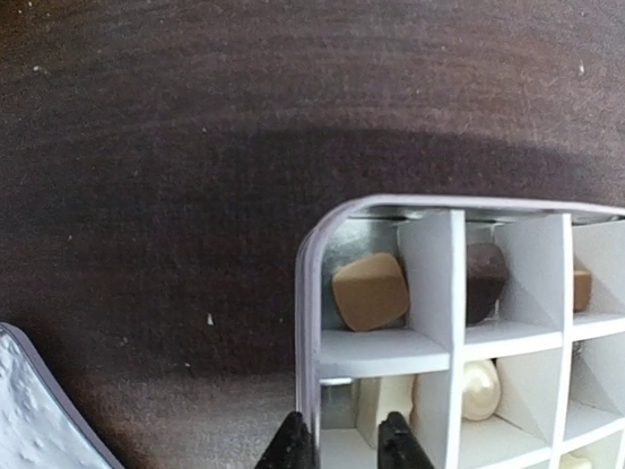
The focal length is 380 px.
Prompt: What's the range from the camera to the surface at column 243, row 61 (inches)? Answer in JSON.
Response: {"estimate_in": 6.2}

Prompt: Could you estimate how far the surface at column 524, row 301 is from the camera (inches)? Answer in JSON.
Response: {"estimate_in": 5.0}

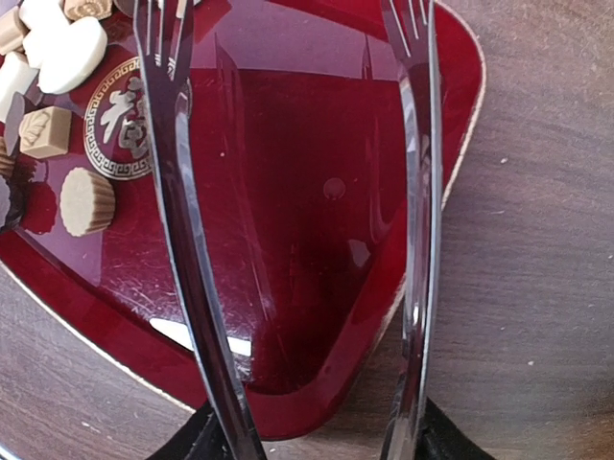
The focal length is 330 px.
Prompt: What's the range from the camera to the surface at column 246, row 203 (inches)? Answer in JSON.
Response: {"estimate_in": 4.4}

Prompt: Could you estimate how far the surface at column 268, row 22 is from the camera (inches)? Answer in JSON.
Response: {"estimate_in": 4.4}

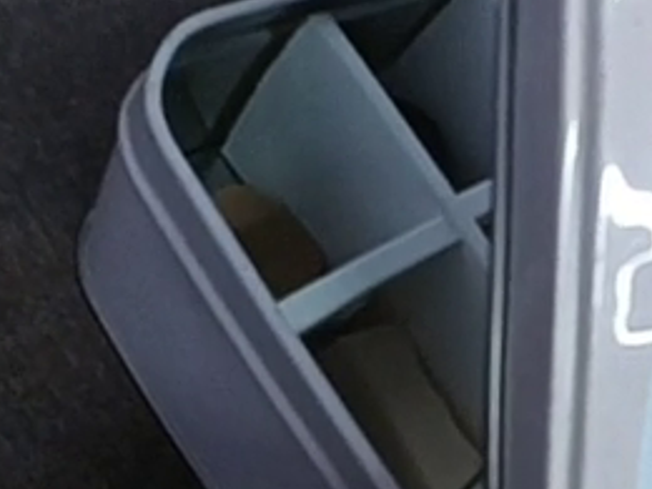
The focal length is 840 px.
Prompt: What's the range from the camera to the surface at column 259, row 224 (inches)? Answer in JSON.
Response: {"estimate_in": 6.6}

Prompt: Could you estimate how far the surface at column 279, row 259 is from the camera (inches)? Answer in JSON.
Response: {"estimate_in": 6.5}

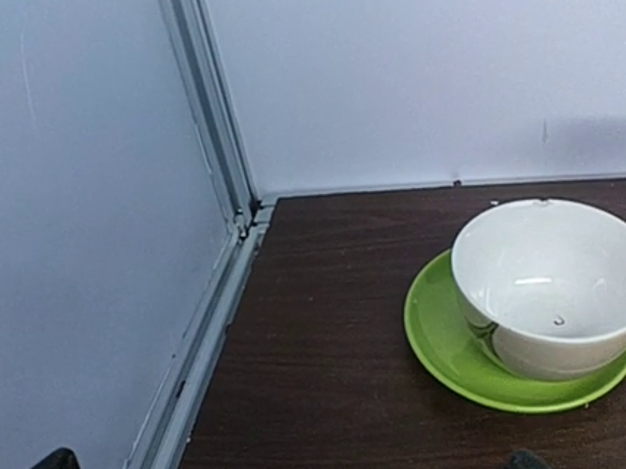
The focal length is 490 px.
Prompt: What's the range from the camera to the surface at column 451, row 28 (inches)? Answer in JSON.
Response: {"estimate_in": 15.9}

Prompt: Could you estimate how far the surface at column 15, row 328 is from the camera (inches)? Answer in JSON.
Response: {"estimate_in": 8.7}

